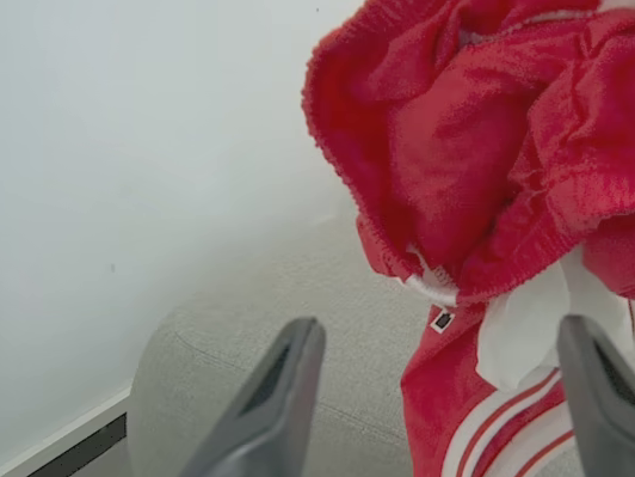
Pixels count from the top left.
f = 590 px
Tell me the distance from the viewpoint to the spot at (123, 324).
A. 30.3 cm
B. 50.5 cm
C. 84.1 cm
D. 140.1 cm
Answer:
C. 84.1 cm
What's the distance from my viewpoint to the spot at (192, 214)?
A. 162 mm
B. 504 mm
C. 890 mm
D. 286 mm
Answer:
C. 890 mm
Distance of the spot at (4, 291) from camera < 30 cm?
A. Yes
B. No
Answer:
B. No
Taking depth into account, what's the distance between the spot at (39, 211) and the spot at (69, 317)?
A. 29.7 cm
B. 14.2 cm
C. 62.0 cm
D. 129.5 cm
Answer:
B. 14.2 cm
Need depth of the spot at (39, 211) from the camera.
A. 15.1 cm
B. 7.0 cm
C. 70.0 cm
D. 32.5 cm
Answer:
C. 70.0 cm
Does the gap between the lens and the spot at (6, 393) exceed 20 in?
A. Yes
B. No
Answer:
A. Yes
